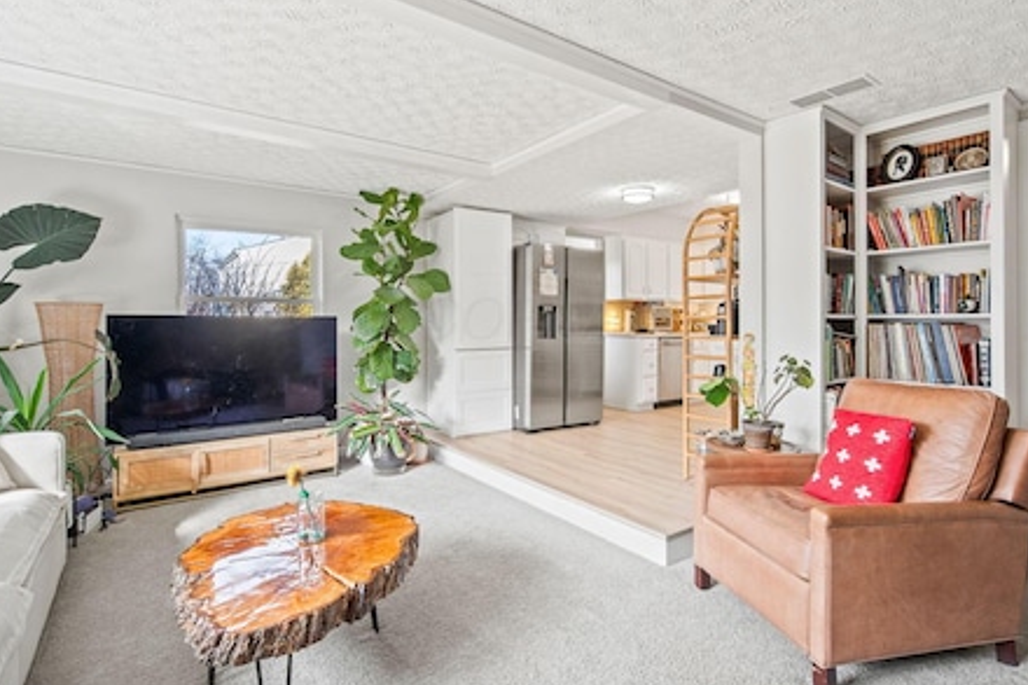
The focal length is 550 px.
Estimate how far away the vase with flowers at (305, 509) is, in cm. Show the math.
Edge pixels: (297, 465), (313, 543)
Actual span ≈ 29.0 cm
Span in the image = sqrt((313 - 297)^2 + (543 - 465)^2) = 80 px
Depth = focal length * actual span / span in the image = 550 * 29.0 / 80 = 199.4 cm
